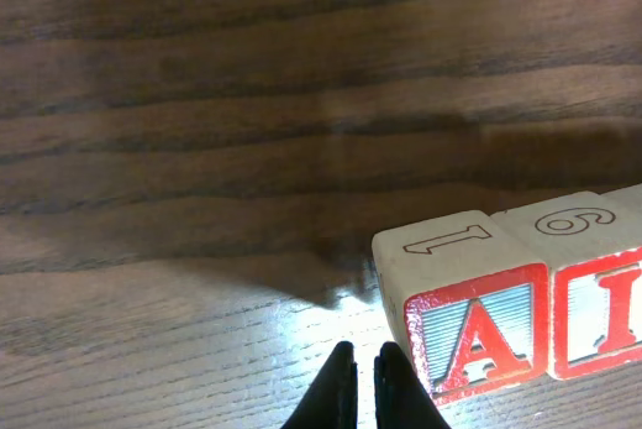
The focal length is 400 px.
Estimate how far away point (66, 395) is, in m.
0.105
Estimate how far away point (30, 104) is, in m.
0.080
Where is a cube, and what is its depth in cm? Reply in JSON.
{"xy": [614, 254], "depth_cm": 7.8}
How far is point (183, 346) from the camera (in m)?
0.105
